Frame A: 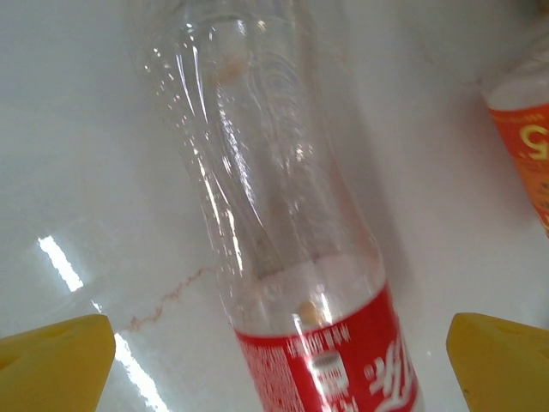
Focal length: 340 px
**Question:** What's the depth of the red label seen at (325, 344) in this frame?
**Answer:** 10.0 cm.

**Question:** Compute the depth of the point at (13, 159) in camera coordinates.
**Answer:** 13.9 cm.

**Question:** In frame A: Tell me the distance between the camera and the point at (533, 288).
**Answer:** 17.6 cm.

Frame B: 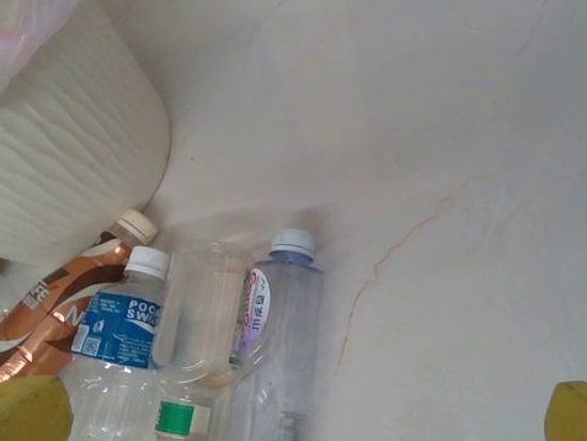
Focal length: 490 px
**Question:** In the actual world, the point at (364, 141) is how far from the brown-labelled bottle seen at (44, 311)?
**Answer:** 28.8 cm.

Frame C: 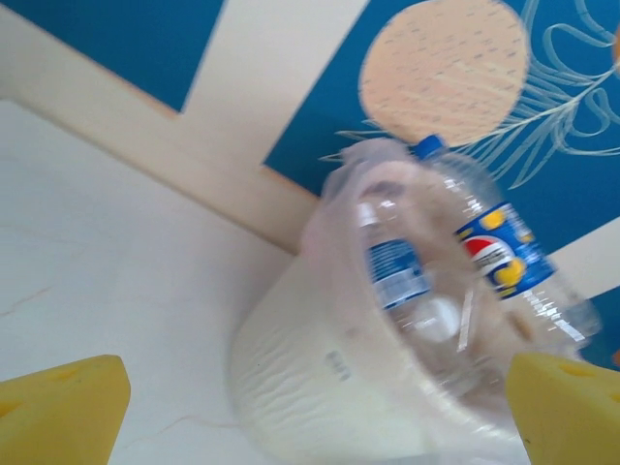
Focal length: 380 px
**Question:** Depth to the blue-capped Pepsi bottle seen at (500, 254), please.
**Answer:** 34.1 cm.

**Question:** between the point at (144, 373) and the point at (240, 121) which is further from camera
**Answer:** The point at (240, 121).

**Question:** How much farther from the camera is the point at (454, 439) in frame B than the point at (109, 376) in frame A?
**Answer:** 16.4 cm.

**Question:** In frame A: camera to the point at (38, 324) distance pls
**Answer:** 14.7 cm.

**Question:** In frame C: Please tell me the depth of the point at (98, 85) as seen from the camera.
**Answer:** 49.5 cm.

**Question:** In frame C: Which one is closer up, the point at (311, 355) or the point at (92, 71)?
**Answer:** The point at (311, 355).

